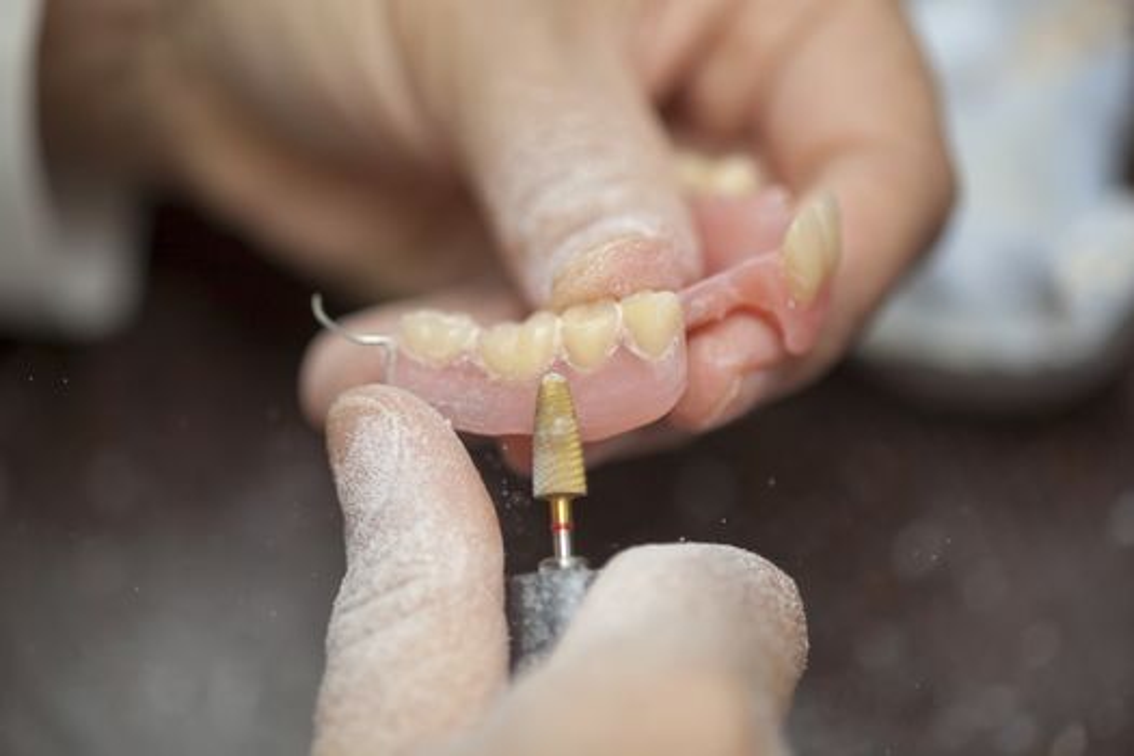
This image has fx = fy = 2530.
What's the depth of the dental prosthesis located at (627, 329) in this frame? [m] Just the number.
0.297
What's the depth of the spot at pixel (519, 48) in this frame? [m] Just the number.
0.349
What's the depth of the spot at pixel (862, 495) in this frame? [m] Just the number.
0.423
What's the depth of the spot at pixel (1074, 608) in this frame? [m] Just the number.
0.423
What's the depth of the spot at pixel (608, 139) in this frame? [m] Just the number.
0.335
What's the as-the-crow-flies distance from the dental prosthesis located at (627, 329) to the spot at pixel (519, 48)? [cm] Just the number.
6.7
